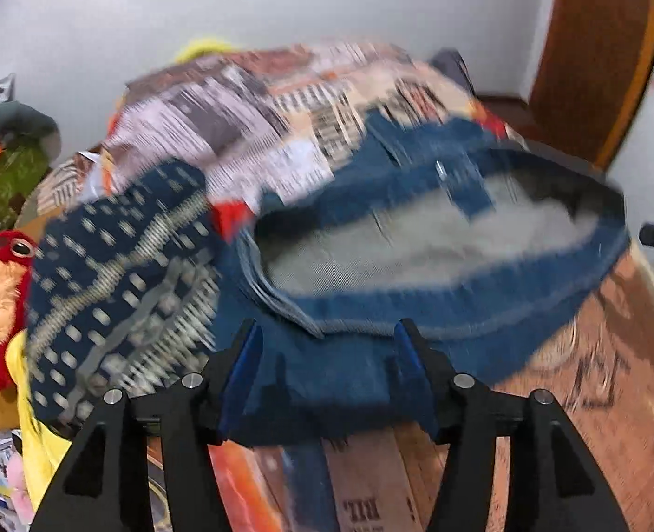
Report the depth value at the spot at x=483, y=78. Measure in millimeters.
1372 mm
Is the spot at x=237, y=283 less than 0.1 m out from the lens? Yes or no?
no
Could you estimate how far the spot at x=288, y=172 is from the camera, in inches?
13.6 in
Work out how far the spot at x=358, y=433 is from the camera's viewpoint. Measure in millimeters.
172 mm
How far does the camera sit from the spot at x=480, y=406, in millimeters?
62 mm
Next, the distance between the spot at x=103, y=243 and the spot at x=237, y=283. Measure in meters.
0.135 m
